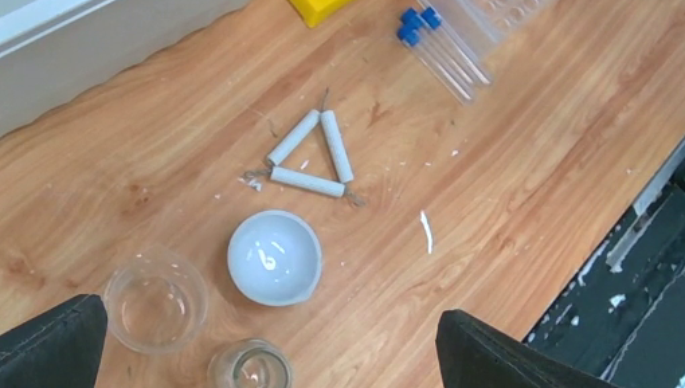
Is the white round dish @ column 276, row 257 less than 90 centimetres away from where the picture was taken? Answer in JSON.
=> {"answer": true}
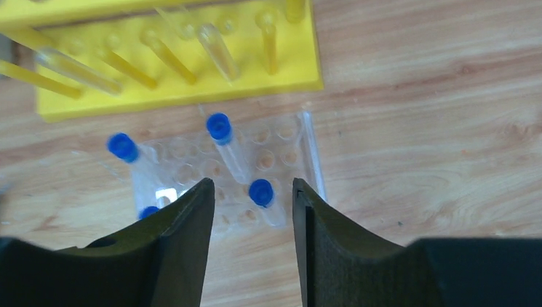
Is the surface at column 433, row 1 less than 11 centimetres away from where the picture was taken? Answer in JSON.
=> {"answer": false}
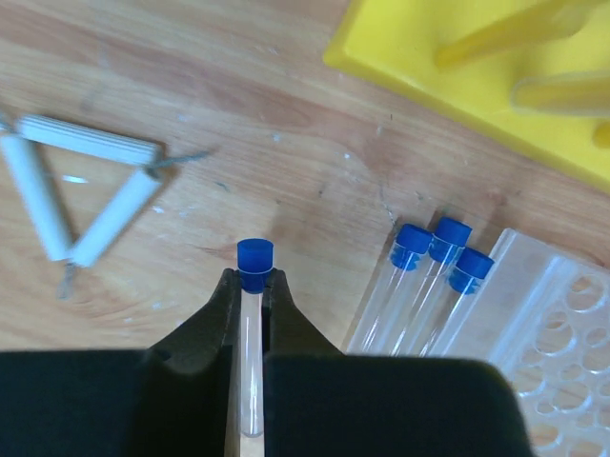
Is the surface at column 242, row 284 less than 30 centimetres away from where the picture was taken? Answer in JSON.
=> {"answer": true}
